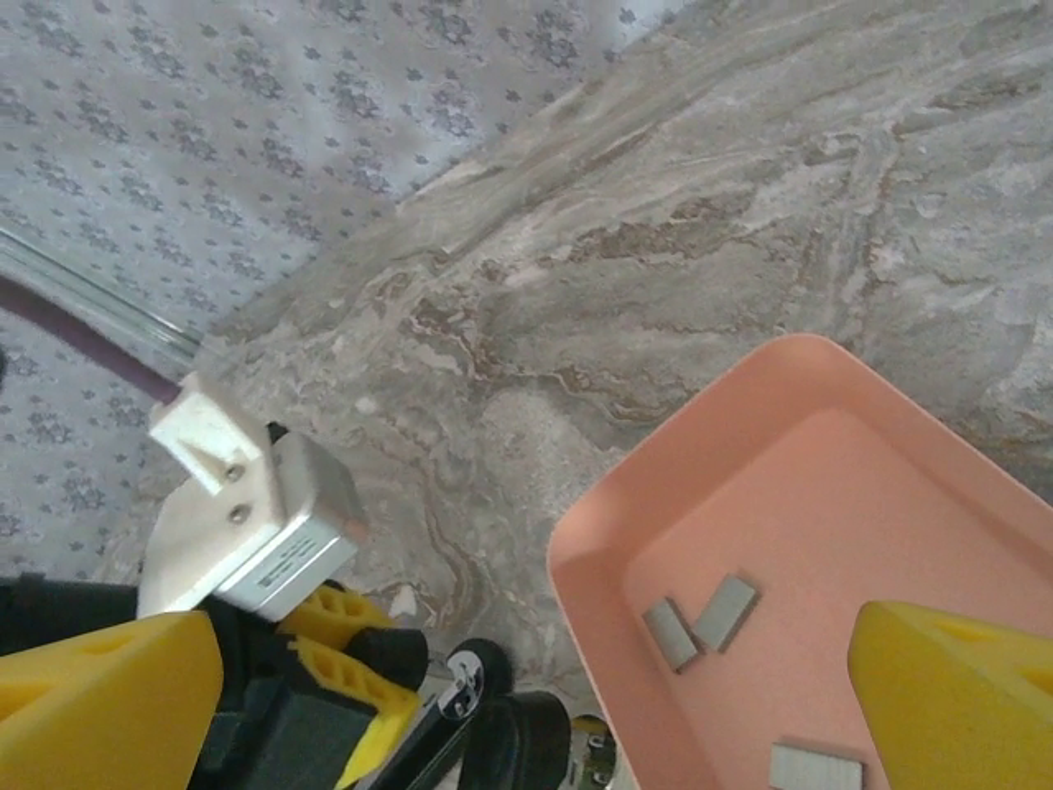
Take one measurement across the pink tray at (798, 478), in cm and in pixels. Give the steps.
True size ≈ 13.1 cm
Opposite edges: (622, 746), (956, 438)
Size in the image = √((956 − 622)² + (746 − 438)²) = 454 px
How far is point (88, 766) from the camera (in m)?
0.068
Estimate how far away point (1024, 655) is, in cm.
7.3
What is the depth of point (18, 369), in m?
0.744
